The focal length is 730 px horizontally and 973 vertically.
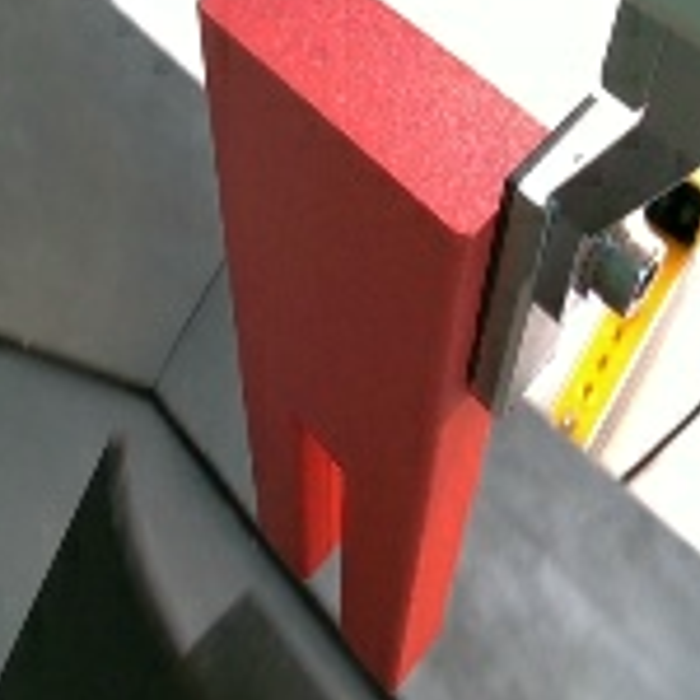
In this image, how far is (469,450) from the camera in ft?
0.494

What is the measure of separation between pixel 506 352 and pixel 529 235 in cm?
1.8

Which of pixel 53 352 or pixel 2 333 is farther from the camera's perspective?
pixel 53 352

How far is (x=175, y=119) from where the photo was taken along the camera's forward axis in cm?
55.8

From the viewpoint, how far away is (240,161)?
140 millimetres

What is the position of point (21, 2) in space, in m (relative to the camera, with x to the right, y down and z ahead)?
(-0.201, -0.160, 0.442)

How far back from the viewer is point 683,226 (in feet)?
1.755

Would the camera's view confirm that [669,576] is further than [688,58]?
Yes

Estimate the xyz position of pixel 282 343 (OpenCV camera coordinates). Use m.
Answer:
(-0.015, -0.001, 0.161)

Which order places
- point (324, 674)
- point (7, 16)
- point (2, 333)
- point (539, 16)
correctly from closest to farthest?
point (324, 674) → point (2, 333) → point (7, 16) → point (539, 16)

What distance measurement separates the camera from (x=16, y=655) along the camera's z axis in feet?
0.683

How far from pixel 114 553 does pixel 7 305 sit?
25.7 centimetres

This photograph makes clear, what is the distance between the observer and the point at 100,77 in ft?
1.621

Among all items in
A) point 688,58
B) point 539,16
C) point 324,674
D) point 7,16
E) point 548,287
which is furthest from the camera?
point 539,16

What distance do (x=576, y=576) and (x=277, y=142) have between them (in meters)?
0.364

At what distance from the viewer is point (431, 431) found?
134 millimetres

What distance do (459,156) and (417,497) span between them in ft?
0.185

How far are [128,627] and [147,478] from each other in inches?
9.07

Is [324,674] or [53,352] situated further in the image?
[53,352]

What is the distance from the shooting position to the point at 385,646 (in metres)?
0.198

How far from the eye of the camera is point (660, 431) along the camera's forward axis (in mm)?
571

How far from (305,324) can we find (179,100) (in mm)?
459

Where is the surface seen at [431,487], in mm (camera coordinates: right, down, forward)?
(16, 21, 146)
